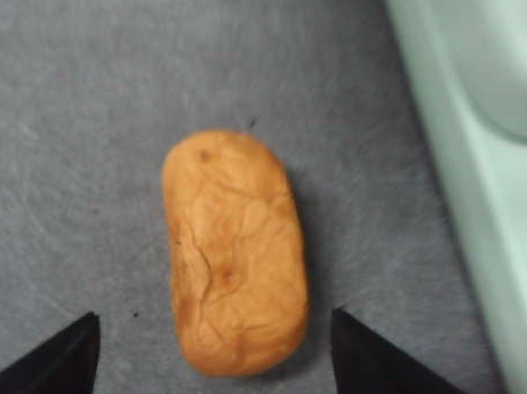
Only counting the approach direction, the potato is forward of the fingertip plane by 52mm.
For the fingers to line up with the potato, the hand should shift 7mm right.
